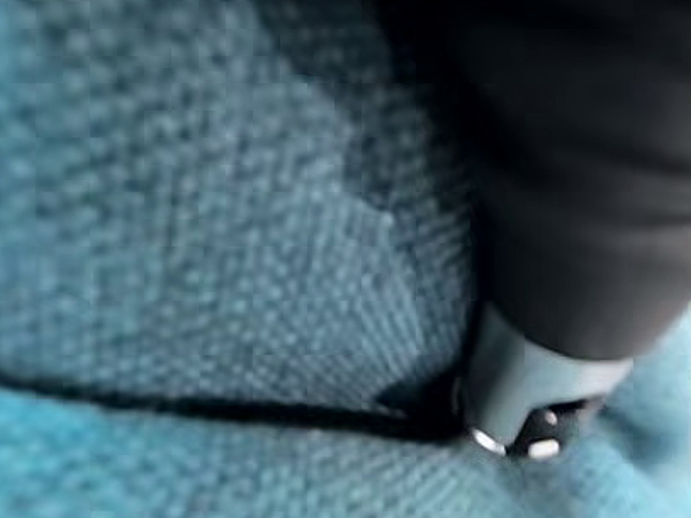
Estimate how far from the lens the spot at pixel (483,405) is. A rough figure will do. Approximately 8 cm.
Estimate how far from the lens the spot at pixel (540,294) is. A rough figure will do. Approximately 7 cm.
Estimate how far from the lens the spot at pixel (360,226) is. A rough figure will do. Approximately 6 cm.
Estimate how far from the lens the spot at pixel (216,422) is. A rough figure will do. Approximately 7 cm.
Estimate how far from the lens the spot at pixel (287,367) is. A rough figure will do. Approximately 7 cm.
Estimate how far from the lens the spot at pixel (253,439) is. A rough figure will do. Approximately 7 cm.
